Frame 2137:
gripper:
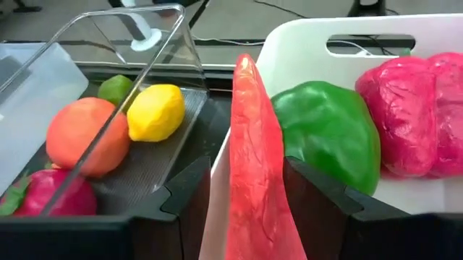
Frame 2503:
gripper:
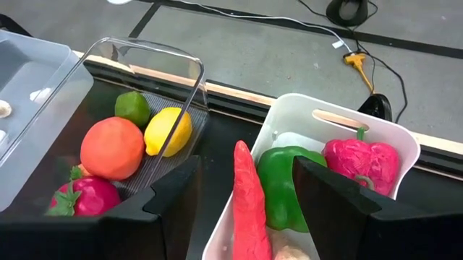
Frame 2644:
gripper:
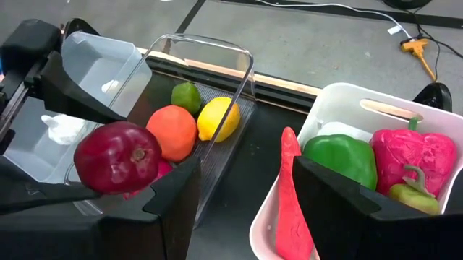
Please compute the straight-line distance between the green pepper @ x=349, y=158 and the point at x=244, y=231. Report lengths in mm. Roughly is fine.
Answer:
156
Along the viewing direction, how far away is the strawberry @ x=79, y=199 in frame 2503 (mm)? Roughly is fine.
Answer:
244
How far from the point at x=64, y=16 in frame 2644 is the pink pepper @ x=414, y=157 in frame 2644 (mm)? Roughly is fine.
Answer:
3004
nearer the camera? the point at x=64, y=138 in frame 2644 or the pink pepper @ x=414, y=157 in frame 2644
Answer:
pink pepper @ x=414, y=157 in frame 2644
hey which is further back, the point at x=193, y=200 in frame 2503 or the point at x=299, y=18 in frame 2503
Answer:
point at x=299, y=18 in frame 2503
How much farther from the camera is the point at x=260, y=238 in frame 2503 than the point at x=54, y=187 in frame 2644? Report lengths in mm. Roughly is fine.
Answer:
35
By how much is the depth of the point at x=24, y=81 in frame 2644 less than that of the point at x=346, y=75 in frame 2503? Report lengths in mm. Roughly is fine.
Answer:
1133
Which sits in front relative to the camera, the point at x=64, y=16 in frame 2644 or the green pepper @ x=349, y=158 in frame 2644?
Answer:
green pepper @ x=349, y=158 in frame 2644
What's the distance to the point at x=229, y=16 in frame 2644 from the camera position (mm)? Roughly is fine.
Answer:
1668
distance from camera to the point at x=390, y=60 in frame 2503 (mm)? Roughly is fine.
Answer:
1339
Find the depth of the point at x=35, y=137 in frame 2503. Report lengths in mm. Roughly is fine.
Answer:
326
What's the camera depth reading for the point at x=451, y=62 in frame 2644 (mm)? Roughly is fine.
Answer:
1140
